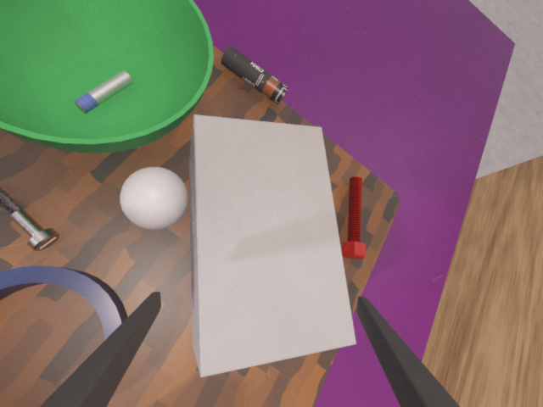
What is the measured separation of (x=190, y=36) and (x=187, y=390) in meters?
0.253

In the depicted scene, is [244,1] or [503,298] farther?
[503,298]

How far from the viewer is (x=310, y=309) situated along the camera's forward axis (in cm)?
14.8

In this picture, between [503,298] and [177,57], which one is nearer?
[177,57]

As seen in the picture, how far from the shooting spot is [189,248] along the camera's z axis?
204mm

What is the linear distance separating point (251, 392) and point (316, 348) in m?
0.083

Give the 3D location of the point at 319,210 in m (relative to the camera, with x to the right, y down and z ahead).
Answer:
(0.030, 0.004, 0.167)

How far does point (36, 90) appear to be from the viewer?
19.2cm

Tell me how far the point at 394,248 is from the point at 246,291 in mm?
184

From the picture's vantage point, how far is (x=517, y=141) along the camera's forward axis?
1.755m

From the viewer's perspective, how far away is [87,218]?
0.188m

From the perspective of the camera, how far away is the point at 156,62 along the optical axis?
22.6 centimetres

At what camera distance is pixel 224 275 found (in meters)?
0.138

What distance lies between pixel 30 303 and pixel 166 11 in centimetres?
22.4

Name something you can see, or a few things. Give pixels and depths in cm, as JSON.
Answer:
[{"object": "ball", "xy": [153, 197], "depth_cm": 16.5}, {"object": "box", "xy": [263, 245], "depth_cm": 14.9}, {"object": "bowl", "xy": [89, 54], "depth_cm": 21.5}, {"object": "bolt", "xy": [354, 222], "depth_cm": 24.1}, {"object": "battery", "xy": [103, 91], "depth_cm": 20.1}]

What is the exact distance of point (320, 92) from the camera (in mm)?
291

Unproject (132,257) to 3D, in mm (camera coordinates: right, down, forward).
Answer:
(-97, 38, 190)

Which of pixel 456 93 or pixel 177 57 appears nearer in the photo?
pixel 177 57
